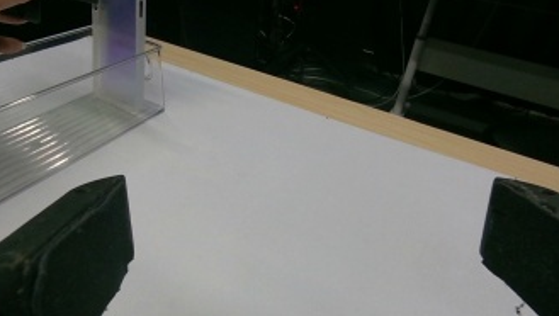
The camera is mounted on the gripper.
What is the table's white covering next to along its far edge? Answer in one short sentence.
The white covering is next to a strip of light wood.

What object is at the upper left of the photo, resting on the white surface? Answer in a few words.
A clear plastic bin

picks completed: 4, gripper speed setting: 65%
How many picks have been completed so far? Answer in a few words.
4 picks

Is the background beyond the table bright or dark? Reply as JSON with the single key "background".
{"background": "dark"}

Give me the depth of the tray seen at 22,153. Measure in centimetres. Reply in plain English.
It's 32.4 centimeters away.

